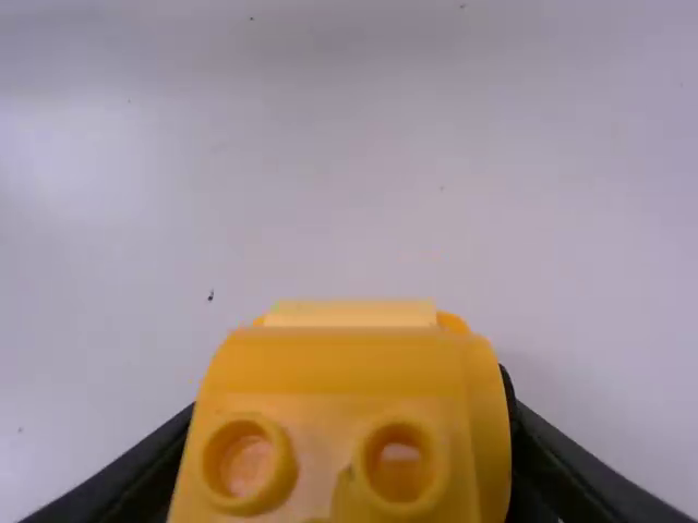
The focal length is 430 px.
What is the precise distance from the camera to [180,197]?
15.3cm

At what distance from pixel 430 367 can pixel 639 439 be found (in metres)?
0.064

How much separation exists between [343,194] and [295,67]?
0.086 meters

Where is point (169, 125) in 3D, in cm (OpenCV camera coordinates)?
(-7.6, -5.9, 17.8)

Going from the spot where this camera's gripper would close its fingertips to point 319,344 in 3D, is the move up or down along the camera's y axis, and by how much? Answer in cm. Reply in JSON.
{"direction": "up", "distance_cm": 2.1}

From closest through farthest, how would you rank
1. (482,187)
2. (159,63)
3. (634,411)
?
(634,411) → (482,187) → (159,63)

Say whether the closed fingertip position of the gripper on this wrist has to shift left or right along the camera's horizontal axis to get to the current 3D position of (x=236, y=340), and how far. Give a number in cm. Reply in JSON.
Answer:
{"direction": "left", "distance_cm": 2.1}

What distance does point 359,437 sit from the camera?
6.2cm

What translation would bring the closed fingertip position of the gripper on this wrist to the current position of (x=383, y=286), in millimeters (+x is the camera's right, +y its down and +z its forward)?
(9, -29, 30)

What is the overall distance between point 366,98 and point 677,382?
143 mm

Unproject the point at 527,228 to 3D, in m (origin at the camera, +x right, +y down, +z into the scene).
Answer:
(0.055, -0.012, 0.132)

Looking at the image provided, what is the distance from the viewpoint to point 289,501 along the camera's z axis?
0.061m

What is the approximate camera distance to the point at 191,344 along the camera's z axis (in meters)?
0.119

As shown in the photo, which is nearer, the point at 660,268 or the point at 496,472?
the point at 496,472

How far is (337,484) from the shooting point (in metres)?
0.061

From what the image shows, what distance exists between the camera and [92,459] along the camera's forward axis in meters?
0.103

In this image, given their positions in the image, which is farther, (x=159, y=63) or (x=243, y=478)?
(x=159, y=63)

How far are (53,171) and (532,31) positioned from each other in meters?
0.216

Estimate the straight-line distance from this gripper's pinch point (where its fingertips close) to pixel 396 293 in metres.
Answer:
0.041

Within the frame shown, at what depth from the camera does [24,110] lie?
0.194 m

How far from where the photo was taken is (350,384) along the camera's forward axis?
0.068 meters

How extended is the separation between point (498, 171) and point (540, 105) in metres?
0.042

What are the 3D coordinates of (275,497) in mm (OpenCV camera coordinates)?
(-11, 33, 60)

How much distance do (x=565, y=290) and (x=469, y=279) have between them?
26 mm

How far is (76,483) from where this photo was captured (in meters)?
0.101

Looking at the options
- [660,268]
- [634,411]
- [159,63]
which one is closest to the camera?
[634,411]

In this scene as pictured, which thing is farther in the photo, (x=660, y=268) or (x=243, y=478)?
(x=660, y=268)
